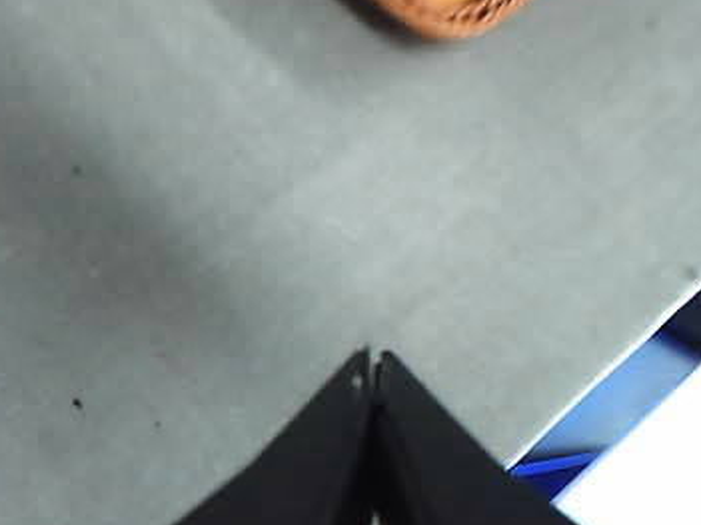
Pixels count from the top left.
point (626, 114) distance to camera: 512 millimeters
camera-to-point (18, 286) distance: 448 millimeters
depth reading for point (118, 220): 463 millimeters
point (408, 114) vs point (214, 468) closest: Point (214, 468)
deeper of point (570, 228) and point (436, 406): Point (570, 228)
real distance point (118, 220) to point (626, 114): 287 millimeters
